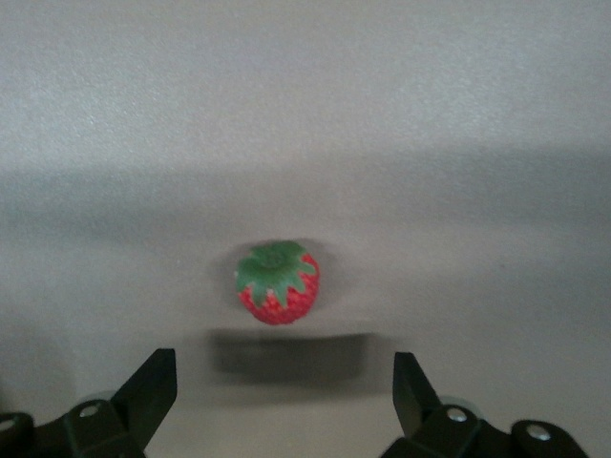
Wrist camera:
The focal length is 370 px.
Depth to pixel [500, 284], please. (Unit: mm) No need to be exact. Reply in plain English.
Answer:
It's roughly 156 mm from the lens.
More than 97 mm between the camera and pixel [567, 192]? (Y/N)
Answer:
Y.
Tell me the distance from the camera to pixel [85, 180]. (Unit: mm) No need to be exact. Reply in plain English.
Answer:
Maybe 149 mm.
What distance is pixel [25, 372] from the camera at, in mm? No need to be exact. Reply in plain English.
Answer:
I'd say 166 mm.
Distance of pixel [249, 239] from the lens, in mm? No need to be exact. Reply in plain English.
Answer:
I'd estimate 153 mm.
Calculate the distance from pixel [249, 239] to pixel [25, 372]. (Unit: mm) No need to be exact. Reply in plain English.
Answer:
121 mm
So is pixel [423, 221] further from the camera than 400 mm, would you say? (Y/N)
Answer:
N.
